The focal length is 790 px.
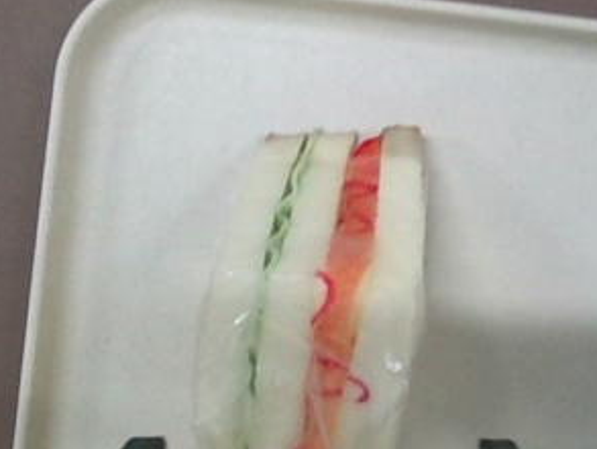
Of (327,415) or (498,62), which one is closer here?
(327,415)

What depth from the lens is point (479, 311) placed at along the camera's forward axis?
0.230 m

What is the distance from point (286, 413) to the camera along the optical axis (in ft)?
0.518

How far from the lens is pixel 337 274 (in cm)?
16.7

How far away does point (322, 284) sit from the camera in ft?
0.542

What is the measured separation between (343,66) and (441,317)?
0.079m

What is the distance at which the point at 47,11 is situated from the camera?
0.247 meters

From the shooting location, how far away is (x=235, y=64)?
0.235 meters

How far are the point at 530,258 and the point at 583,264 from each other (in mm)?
16

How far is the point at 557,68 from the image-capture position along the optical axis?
224mm

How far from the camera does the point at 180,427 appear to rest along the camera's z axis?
0.241 m

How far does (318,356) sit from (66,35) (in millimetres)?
141

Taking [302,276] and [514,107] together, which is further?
[514,107]

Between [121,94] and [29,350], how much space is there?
7.9 centimetres

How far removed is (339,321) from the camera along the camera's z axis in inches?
6.34

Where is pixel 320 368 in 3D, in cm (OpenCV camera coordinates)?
(0.5, 2.9, 15.9)

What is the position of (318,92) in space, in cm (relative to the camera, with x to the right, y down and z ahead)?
(0.6, -3.9, 23.2)

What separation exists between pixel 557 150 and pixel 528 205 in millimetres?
18

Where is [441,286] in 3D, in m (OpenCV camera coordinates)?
(0.042, 0.018, 0.231)
